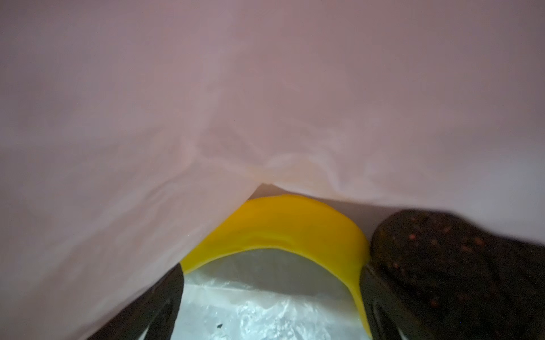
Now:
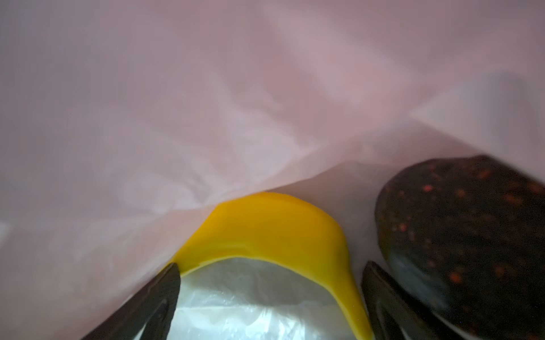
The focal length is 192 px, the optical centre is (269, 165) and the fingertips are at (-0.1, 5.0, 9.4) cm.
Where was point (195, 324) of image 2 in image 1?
[214, 303]
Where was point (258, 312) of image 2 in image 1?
[276, 299]
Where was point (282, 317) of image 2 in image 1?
[298, 305]
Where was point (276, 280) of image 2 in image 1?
[302, 272]
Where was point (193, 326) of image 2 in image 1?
[212, 304]
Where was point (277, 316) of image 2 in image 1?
[294, 304]
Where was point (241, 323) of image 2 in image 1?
[259, 306]
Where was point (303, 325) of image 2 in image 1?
[316, 314]
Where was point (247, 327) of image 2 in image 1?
[264, 310]
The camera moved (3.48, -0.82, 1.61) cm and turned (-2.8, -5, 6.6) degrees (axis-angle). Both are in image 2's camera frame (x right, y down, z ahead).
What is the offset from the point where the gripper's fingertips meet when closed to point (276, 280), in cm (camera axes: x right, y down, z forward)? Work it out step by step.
Same point in image 1: (302, 272)
Lens distortion: small
Corrected for the turn = (302, 272) rotated by (2.8, 5, -6.6) degrees = (330, 257)
Shift in x = 330 - 276 = 54 px
Pixels from centre = 330 - 269 = 61 px
Depth = (focal length * move right - pixels from centre * move ahead) / shift = (192 * 3.48 - 61 * 1.61) / 54 = (668.16 - 98.21) / 54 = 569.95 / 54 = 10.6 cm
Right of the camera: about 0.4 cm
Down from the camera: about 6.0 cm
Offset = (right, down, depth) - fingertips = (0.4, 6.0, 10.6) - (-0.1, 5.0, 9.4) = (0.5, 1.0, 1.2) cm
Would the fingertips close on that exact spot? maybe
